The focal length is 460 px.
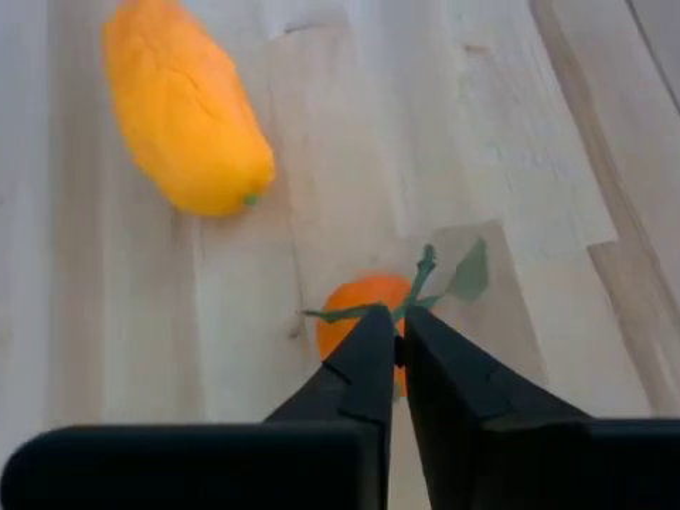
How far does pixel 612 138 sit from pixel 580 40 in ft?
0.17

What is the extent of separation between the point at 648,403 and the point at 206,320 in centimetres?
17.4

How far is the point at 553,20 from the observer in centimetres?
21.4

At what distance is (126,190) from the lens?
0.22 metres

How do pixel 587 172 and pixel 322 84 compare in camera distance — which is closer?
pixel 587 172

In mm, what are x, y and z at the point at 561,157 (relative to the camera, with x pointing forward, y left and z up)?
(194, -96, 42)

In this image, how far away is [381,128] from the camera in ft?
0.70

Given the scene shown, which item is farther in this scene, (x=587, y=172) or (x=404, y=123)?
(x=404, y=123)

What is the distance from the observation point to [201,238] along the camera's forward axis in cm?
21.0

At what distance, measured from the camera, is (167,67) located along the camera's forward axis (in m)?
0.18

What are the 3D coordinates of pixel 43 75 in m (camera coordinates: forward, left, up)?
(0.255, 0.160, 0.097)

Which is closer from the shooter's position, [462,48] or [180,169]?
[180,169]

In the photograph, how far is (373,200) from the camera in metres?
0.20

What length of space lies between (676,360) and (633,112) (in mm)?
106

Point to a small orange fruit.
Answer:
[347,325]

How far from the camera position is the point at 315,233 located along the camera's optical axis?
0.664ft

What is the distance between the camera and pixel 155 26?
0.615 ft

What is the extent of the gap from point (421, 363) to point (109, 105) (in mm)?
228
